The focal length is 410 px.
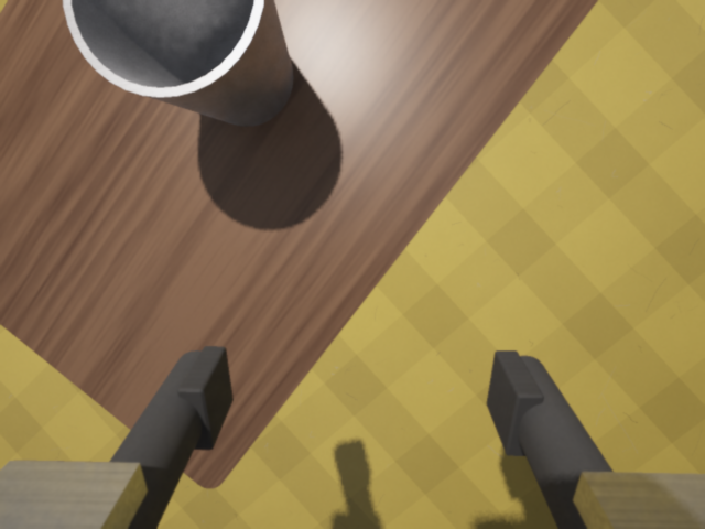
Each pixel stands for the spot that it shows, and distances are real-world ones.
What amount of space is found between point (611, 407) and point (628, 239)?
8.9cm

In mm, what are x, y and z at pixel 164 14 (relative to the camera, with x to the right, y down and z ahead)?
(-85, -113, 186)

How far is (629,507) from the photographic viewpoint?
6.1cm

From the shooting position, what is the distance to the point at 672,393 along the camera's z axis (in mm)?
214

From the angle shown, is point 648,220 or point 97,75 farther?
point 97,75

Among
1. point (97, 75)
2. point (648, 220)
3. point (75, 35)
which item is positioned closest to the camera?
point (75, 35)

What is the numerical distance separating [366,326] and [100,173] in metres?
0.176

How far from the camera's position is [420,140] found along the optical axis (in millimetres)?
217

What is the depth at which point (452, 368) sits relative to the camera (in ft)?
0.737

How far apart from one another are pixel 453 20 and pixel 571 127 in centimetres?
8.2

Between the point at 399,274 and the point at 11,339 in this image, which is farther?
the point at 11,339

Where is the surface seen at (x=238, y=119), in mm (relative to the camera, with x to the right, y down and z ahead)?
(-56, -71, 202)

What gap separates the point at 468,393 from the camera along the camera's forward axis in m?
0.225

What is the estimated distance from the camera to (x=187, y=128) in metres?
0.230

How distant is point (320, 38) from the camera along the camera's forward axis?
0.717 ft

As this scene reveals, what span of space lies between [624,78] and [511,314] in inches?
5.15

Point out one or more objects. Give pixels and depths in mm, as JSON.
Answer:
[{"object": "cup", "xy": [190, 53], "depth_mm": 209}]

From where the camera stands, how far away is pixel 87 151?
0.776ft
